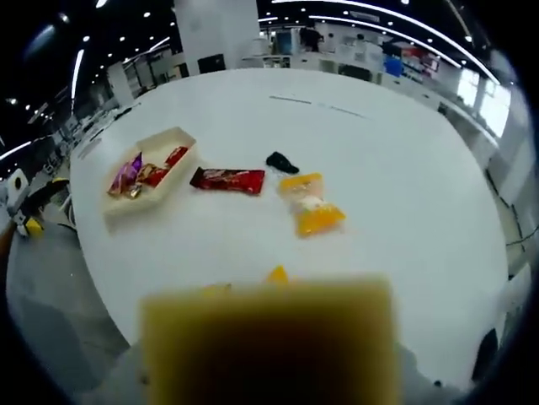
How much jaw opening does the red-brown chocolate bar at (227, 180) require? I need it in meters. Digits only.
0.028

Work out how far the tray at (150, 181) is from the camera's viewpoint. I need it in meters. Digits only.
0.230

